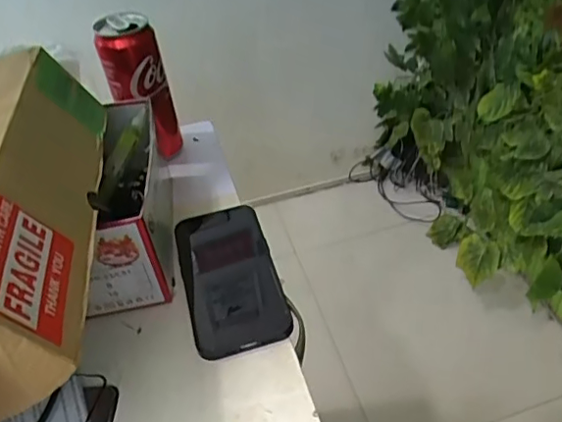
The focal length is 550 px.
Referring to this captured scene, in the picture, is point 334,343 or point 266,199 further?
point 266,199

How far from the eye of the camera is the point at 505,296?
1297 mm

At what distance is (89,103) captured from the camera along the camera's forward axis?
1.503 feet

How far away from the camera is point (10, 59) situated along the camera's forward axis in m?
0.432

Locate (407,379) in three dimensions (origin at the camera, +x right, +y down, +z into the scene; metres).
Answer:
(0.282, 0.375, 1.205)

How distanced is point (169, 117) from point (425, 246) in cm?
99.8

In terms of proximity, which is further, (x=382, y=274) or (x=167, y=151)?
(x=382, y=274)

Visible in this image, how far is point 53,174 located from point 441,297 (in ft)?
3.673

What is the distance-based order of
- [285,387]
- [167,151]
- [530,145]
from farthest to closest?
[530,145] → [167,151] → [285,387]

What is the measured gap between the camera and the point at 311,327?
1290 mm

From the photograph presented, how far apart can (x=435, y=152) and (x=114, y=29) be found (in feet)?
3.437

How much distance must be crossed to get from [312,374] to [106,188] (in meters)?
0.808

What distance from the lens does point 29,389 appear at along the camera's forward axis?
26.2 cm

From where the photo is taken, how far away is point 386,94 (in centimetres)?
162.2

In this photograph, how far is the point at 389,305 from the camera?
4.354 feet

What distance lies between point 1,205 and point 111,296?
0.163m

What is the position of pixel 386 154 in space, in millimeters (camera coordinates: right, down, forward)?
(327, -174, 1671)

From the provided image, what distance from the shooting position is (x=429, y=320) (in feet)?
4.244

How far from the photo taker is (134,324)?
44.7 centimetres

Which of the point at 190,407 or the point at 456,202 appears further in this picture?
the point at 456,202

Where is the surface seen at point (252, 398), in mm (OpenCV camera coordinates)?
(-20, 132, 388)

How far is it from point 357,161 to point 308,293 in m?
0.546

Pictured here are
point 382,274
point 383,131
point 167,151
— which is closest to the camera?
point 167,151
